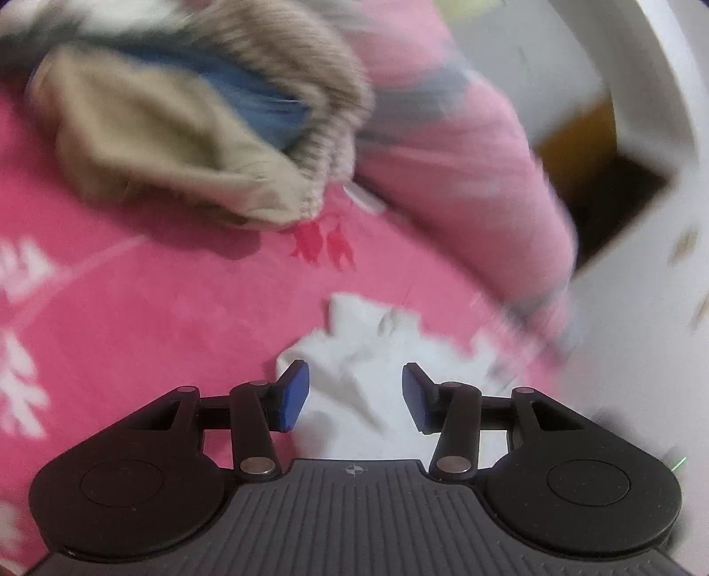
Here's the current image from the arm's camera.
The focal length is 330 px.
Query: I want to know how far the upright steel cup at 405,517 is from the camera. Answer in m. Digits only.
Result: no upright steel cup visible
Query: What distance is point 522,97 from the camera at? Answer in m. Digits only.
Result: 1.911
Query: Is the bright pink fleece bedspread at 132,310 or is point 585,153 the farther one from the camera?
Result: point 585,153
